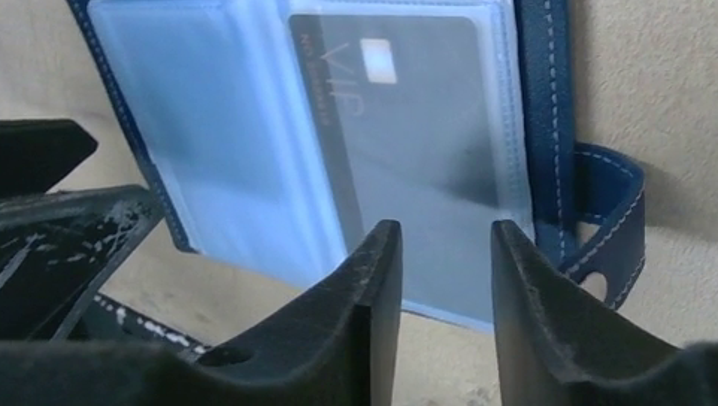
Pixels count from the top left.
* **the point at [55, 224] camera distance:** 18.2 cm
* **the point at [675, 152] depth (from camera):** 13.2 cm
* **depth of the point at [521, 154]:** 14.5 cm
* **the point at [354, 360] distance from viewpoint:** 8.1 cm
